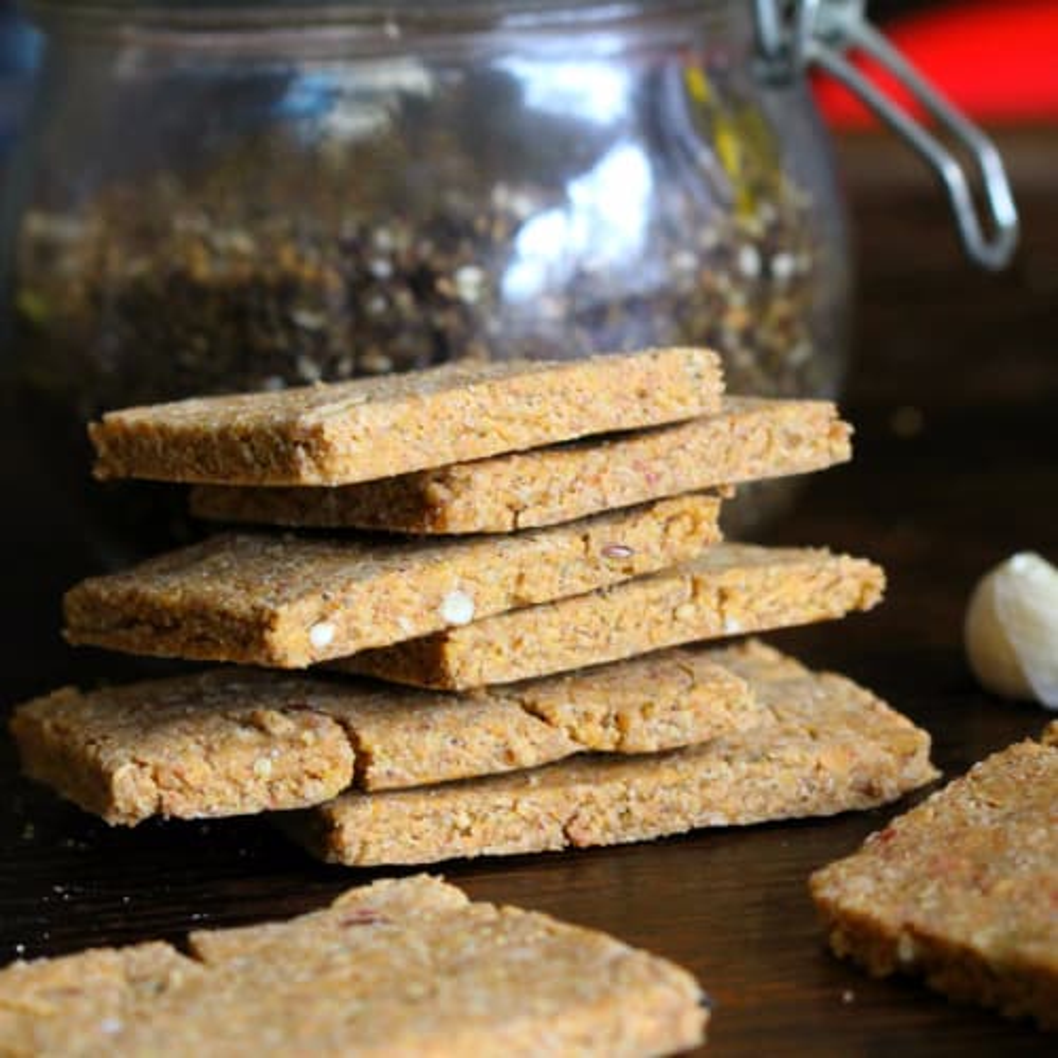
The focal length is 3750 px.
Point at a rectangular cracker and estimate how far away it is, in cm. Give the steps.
Position in the image: (354, 735)
Endpoints: (24, 760), (754, 703)
Size in the image = √((754 - 24)² + (760 - 703)²) = 732 px
Actual size ≈ 8.0 cm
Distance = focal length · actual size / size in the image = 3750 · 8.0 / 732 = 41.0 cm
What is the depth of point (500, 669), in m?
0.407
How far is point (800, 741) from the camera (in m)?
0.421
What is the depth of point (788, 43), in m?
0.505
